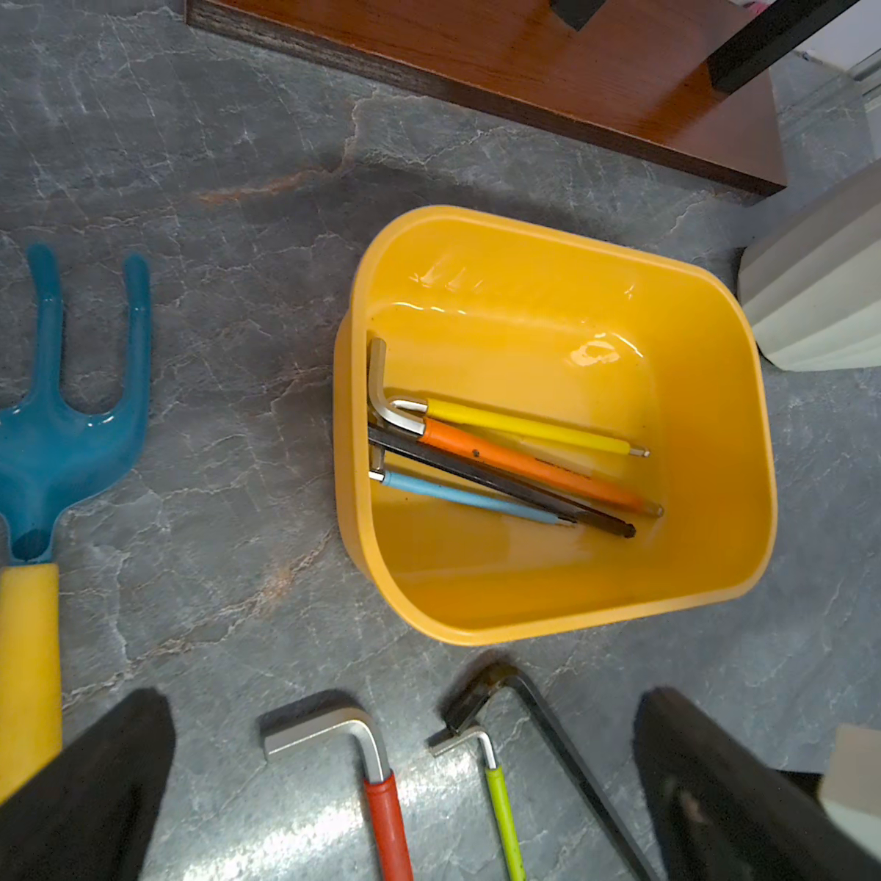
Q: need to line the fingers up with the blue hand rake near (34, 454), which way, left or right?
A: The blue hand rake near (34, 454) lies to the gripper's left.
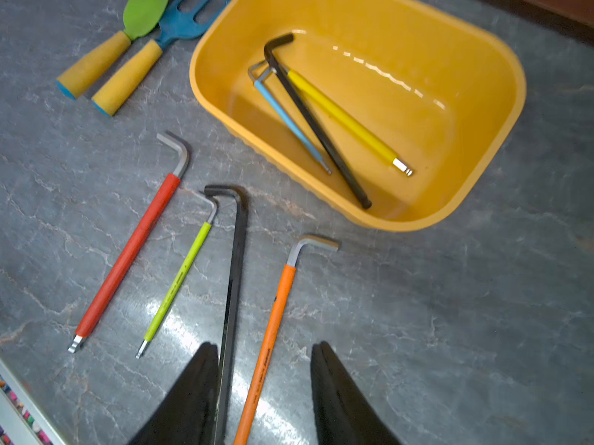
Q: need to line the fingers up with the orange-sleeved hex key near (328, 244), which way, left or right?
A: The orange-sleeved hex key near (328, 244) lies to the gripper's right.
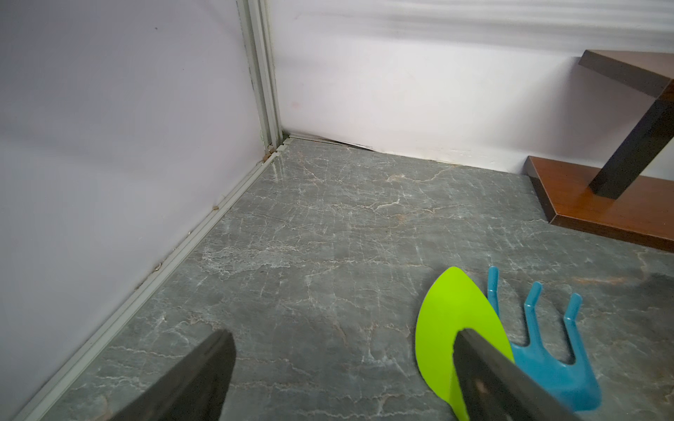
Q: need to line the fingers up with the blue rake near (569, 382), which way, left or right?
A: The blue rake near (569, 382) lies to the gripper's right.
